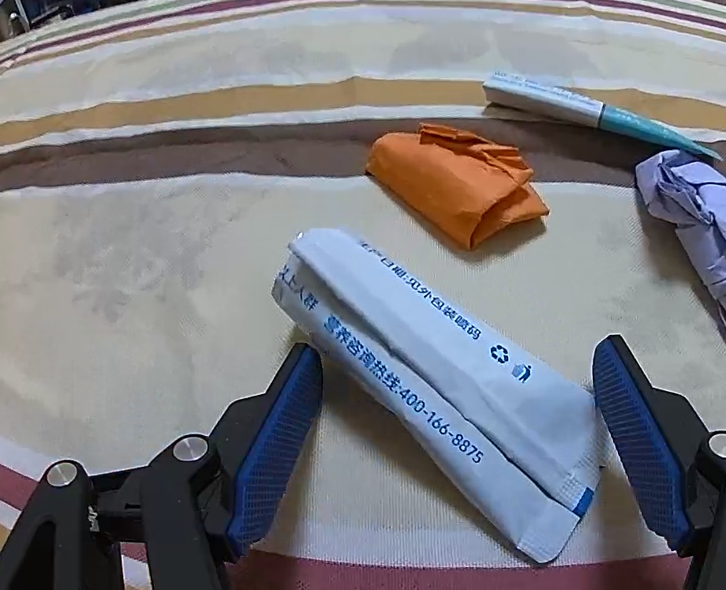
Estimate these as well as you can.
**Which sits closer to the camera, pixel <563, 101> or pixel <559, 560>, in this frame? Answer in a sentence.**
Out of pixel <563, 101> and pixel <559, 560>, closest to the camera is pixel <559, 560>.

**Which sits closer to the camera, pixel <96, 92> or pixel <346, 548>, in this frame? Answer in a sentence.**
Out of pixel <96, 92> and pixel <346, 548>, closest to the camera is pixel <346, 548>.

**Which sits closer to the camera, pixel <319, 431> or pixel <76, 222>, in this frame? Answer in a sentence.**
Out of pixel <319, 431> and pixel <76, 222>, closest to the camera is pixel <319, 431>.

**So how far away from us is pixel <453, 86> in this picture? Answer in a sentence.**
The distance between the lens and pixel <453, 86> is 18.9 centimetres.

**I'm wondering how far pixel <76, 222> is from pixel <346, 548>. Answer in a sentence.**
The straight-line distance between pixel <346, 548> and pixel <76, 222> is 16.0 centimetres.

